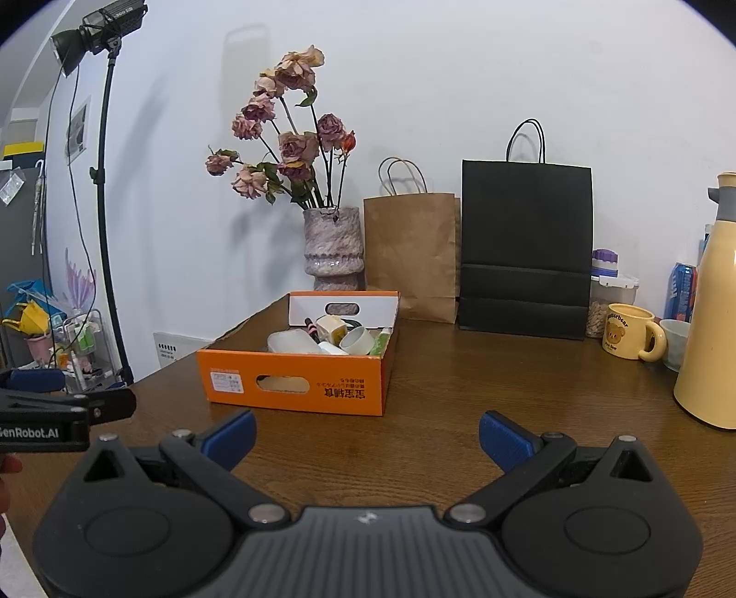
How distant is the surface at (664, 353) from the surface at (621, 233)?
About 311 mm apart.
How distant is the surface at (327, 375) from the surface at (579, 129)?
About 718 mm apart.
How distant is the surface at (175, 172) from the surface at (426, 48)?
About 894 mm apart.
Along the viewing direction, how far away is the surface at (579, 129)?
Roughly 542 mm.
